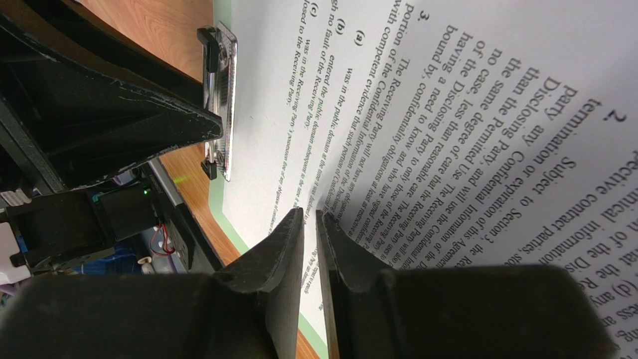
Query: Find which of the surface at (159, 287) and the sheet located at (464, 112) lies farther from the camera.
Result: The sheet located at (464, 112).
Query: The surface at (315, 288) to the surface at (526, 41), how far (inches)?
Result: 6.0 in.
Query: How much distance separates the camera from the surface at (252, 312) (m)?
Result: 0.048 m.
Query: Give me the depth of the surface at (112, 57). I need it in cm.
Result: 15.6 cm.
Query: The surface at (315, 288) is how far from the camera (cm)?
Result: 18.1 cm.
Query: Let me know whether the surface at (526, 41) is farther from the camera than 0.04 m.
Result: Yes.
